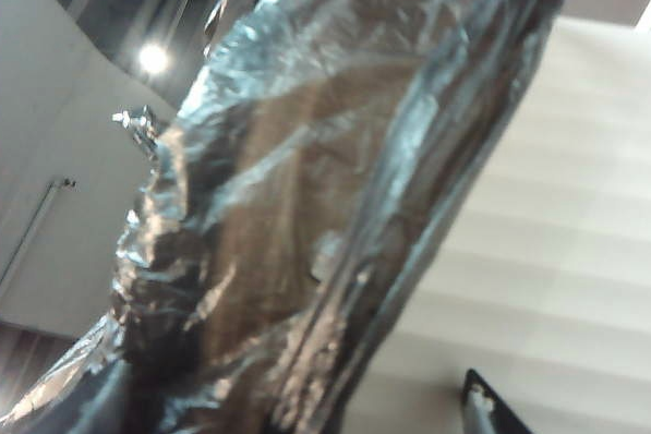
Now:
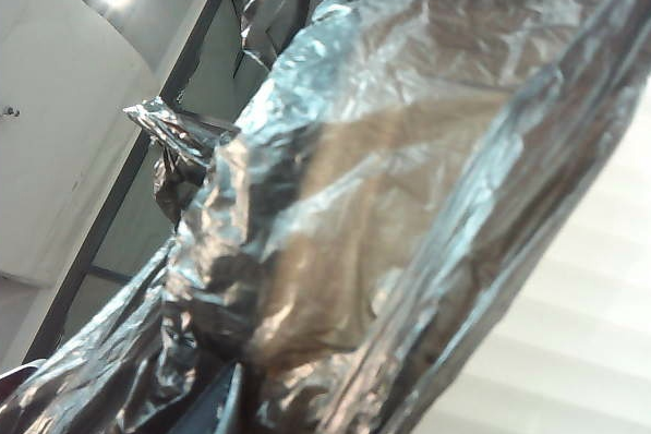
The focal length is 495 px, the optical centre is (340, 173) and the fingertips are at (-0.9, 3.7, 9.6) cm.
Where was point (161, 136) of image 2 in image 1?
[139, 141]
